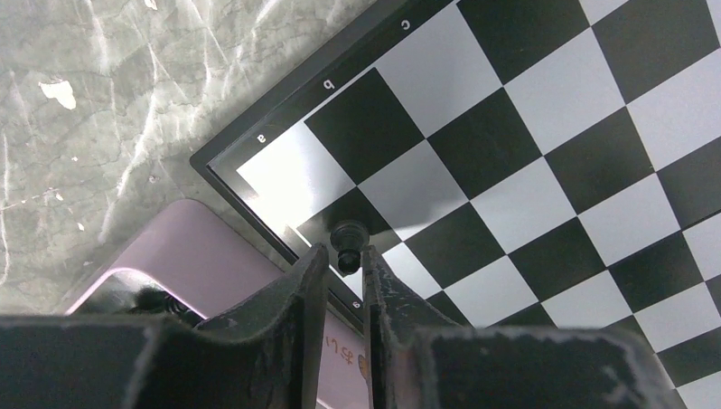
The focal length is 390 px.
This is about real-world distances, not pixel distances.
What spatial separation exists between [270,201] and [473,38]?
94mm

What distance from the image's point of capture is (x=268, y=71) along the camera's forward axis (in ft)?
0.485

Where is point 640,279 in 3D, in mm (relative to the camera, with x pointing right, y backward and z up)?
(123, -170, -33)

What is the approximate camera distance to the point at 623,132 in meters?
0.140

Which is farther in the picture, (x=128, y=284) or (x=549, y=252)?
(x=128, y=284)

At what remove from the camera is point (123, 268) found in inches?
5.05

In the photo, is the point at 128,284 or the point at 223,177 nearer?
the point at 223,177

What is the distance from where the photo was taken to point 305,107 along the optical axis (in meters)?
0.138

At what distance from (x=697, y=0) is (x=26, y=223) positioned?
27.7 centimetres

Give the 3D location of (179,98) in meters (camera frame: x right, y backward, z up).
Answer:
(-0.071, -0.153, 0.042)

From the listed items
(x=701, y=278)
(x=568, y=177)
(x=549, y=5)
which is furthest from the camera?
(x=701, y=278)

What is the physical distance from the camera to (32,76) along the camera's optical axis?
0.490ft

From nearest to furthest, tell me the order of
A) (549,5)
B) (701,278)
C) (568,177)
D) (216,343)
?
(216,343), (549,5), (568,177), (701,278)

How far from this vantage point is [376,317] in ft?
0.266

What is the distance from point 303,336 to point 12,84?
0.156m

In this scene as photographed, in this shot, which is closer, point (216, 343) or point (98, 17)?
point (216, 343)

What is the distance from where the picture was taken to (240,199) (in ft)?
0.508

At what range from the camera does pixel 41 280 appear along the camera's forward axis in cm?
19.5

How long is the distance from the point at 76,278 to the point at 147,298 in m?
0.038

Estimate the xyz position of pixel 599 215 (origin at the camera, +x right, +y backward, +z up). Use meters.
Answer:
(0.096, -0.156, -0.005)

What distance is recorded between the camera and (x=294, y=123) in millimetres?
140

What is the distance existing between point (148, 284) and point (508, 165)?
175 millimetres
